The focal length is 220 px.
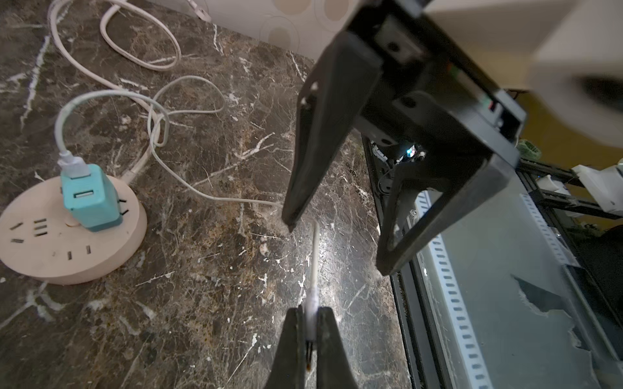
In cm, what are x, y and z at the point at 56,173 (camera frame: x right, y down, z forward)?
(-28.4, -2.1, 24.5)

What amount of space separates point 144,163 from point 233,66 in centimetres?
26.0

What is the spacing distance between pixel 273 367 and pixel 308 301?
3.3 cm

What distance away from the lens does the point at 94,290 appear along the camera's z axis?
8.25 inches

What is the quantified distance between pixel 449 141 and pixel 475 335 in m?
0.351

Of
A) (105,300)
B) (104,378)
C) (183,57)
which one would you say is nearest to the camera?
(104,378)

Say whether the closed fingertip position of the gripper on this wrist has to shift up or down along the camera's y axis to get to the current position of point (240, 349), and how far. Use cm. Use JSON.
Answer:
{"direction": "down", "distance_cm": 10.1}

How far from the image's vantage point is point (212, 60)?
0.417 m

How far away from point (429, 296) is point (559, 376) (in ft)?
0.806

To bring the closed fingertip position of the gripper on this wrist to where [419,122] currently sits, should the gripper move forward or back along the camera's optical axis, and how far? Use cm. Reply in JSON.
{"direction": "forward", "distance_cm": 1.9}

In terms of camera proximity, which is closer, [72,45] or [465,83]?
[465,83]

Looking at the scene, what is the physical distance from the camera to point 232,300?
0.244 m

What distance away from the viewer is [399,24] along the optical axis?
0.093 meters

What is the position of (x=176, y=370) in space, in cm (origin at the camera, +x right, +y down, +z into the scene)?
(-12.3, 15.4, 20.3)

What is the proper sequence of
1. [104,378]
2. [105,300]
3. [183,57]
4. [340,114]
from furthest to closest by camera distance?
[183,57] > [105,300] > [104,378] > [340,114]

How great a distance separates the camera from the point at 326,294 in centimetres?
28.3

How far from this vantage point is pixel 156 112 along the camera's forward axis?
0.324 meters

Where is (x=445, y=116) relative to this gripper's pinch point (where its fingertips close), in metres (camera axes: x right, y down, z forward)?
(0.063, -0.084, 0.007)

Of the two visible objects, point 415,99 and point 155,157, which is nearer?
point 415,99

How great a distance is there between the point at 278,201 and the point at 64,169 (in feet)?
0.701

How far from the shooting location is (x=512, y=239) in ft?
1.532

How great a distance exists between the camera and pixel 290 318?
84 millimetres

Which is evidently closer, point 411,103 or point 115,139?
point 411,103

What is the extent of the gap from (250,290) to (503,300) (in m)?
0.428

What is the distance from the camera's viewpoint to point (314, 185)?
10.4cm

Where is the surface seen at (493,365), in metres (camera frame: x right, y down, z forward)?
(0.265, 0.231, 0.312)

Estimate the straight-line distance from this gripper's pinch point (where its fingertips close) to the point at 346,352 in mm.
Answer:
210
